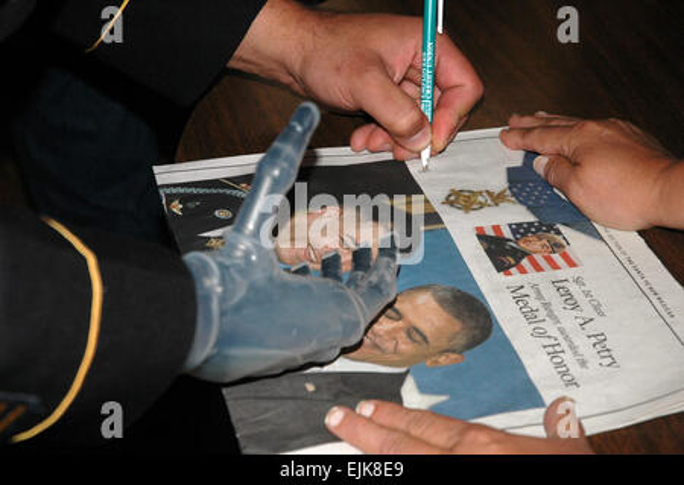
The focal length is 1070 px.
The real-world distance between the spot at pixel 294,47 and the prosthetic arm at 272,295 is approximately 310mm.
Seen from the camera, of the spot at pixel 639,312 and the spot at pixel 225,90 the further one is the spot at pixel 225,90.
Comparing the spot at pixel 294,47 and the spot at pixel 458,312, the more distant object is the spot at pixel 294,47.
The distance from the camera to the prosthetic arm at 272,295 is 674mm.
